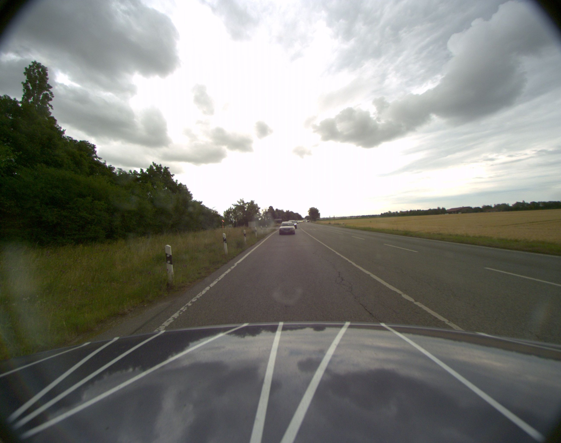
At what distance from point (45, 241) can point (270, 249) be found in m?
12.5

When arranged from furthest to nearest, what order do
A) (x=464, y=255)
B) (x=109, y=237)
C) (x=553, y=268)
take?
1. (x=109, y=237)
2. (x=464, y=255)
3. (x=553, y=268)

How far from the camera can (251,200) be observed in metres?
73.4

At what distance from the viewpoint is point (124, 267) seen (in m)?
7.58

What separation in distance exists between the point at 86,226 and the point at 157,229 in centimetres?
685

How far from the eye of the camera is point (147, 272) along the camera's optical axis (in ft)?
21.8

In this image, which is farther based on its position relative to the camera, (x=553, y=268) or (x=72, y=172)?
(x=72, y=172)

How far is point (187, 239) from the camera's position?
16.1 m

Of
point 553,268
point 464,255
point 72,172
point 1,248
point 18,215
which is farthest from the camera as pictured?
point 72,172

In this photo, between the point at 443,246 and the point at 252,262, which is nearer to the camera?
the point at 252,262

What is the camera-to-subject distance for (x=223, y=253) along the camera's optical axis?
987cm

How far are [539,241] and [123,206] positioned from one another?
2610cm

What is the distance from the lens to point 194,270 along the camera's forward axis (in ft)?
23.6

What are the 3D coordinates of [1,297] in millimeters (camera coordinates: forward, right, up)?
(4398, -6258, -1658)

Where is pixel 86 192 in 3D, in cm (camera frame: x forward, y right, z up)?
(1361, -1349, 218)

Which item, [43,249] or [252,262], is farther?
[43,249]

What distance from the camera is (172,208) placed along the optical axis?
2265 cm

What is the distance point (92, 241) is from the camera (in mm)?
13336

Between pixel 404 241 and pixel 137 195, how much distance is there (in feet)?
74.9

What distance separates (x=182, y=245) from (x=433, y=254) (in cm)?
1383

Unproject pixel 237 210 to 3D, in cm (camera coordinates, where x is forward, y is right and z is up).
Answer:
(7638, -1697, 516)

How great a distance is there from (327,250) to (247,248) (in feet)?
15.3

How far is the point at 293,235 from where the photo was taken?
20.8m
